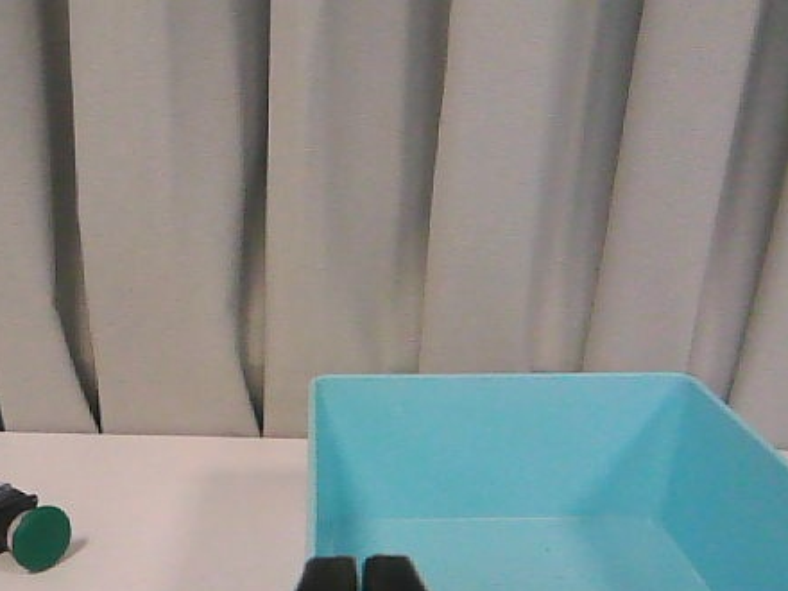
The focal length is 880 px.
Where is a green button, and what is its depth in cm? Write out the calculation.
Position in the image: (42, 536)
Endpoints: (25, 568), (56, 507)
Size in pixels = √((56 − 25)² + (568 − 507)²) = 68 px
Physical size ≈ 3.8 cm
Distance from the camera = focal length × physical size / size in pixels = 880 × 3.8 / 68 = 49.2 cm
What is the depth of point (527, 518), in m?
0.58
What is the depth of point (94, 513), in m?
0.59
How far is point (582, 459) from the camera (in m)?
0.56
